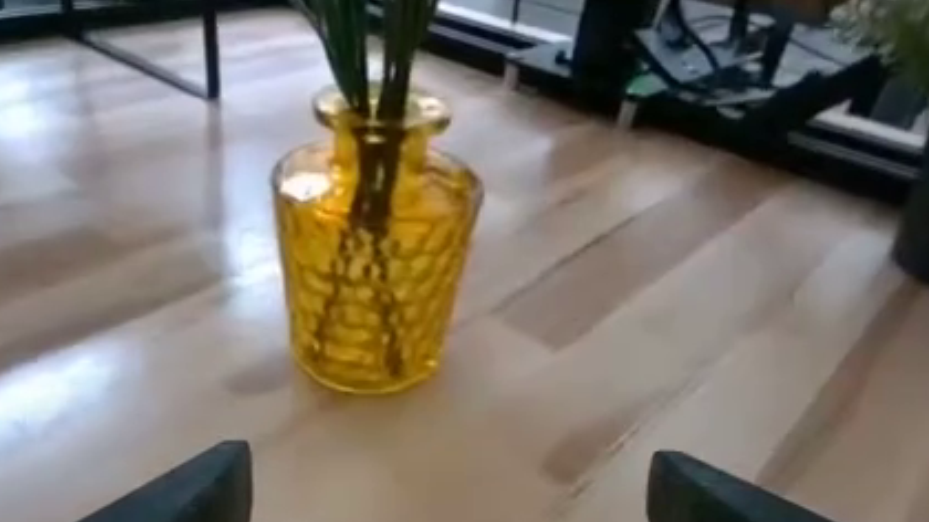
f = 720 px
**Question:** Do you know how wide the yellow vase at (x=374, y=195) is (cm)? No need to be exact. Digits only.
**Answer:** 7

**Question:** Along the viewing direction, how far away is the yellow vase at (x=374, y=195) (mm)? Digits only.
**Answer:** 233

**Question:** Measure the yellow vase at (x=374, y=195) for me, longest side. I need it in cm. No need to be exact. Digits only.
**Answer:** 10

